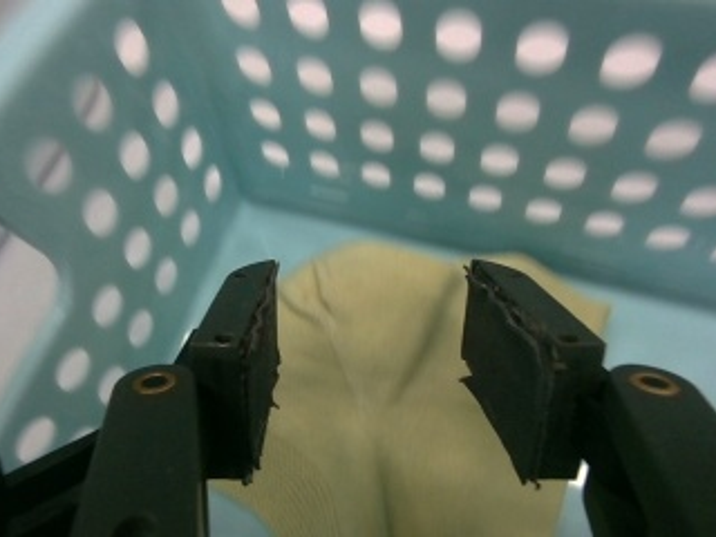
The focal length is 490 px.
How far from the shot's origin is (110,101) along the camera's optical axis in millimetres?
93

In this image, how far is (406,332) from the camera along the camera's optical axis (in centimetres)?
11.9

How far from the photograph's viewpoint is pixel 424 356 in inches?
4.76

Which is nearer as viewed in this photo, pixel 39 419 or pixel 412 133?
pixel 39 419

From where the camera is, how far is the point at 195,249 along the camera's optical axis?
135 mm

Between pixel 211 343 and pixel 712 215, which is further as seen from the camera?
pixel 712 215

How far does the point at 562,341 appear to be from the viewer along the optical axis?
7.3cm

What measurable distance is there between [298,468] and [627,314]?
0.097 m

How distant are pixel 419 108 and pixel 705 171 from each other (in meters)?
0.060

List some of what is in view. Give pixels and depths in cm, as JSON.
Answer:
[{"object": "pale yellow-green folded cloth", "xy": [383, 370], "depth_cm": 11.8}]

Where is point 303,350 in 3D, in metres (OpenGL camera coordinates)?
(-0.014, -0.020, -0.119)

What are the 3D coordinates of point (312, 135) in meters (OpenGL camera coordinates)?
(-0.012, 0.035, -0.127)

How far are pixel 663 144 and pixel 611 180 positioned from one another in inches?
0.53

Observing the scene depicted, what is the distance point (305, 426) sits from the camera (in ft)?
0.383

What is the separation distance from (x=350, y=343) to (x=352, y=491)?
0.108 ft

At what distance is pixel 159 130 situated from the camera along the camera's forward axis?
0.108m

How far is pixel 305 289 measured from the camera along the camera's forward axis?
123mm

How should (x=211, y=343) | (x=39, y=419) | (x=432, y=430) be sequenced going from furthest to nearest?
(x=432, y=430) → (x=39, y=419) → (x=211, y=343)
